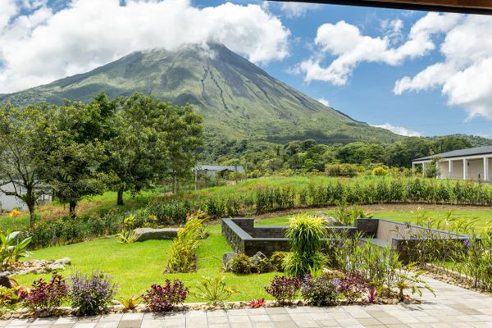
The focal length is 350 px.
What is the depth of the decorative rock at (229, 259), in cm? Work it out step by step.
Endpoints: (236, 252), (223, 267)
Physical size ~ 34.2 cm
Apparent size = sqrt((236 - 223)**2 + (267 - 252)**2) = 20 px
Depth = focal length * physical size / apparent size = 350 * 34.2 / 20 = 598.5 cm
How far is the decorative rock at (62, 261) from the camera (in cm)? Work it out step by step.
Endpoints: (54, 262), (71, 260)
Physical size ~ 32.4 cm
Apparent size = sqrt((71 - 54)**2 + (262 - 260)**2) = 17 px
Depth = focal length * physical size / apparent size = 350 * 32.4 / 17 = 667.1 cm
